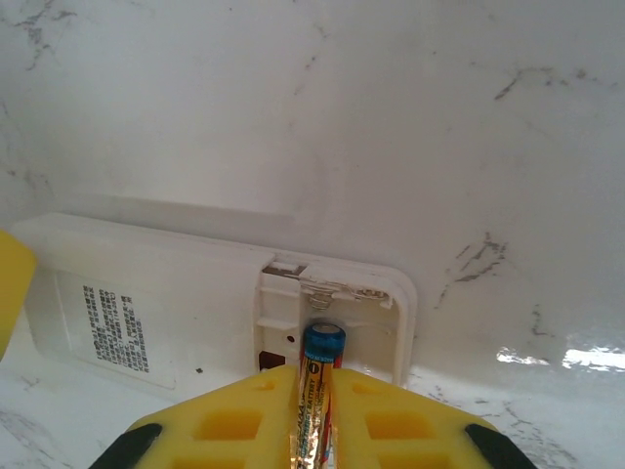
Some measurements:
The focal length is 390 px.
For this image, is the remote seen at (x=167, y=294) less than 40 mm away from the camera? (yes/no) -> No.
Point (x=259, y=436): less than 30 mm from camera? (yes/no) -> No.
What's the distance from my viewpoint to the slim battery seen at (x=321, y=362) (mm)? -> ~94 mm.
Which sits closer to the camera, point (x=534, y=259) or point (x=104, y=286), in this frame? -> Point (x=534, y=259).
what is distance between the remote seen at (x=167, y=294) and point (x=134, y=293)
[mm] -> ~12 mm.
